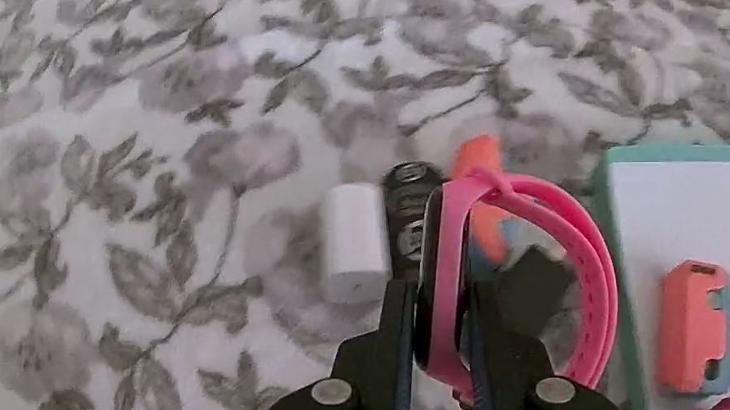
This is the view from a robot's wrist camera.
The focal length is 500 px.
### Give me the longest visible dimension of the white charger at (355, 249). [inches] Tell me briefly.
Taking its longest dimension, the white charger at (355, 249) measures about 2 in.

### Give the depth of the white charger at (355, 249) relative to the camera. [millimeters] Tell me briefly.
The distance between the lens and the white charger at (355, 249) is 205 mm.

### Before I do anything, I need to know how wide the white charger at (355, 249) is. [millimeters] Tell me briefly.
The physical width of the white charger at (355, 249) comes out to 28 mm.

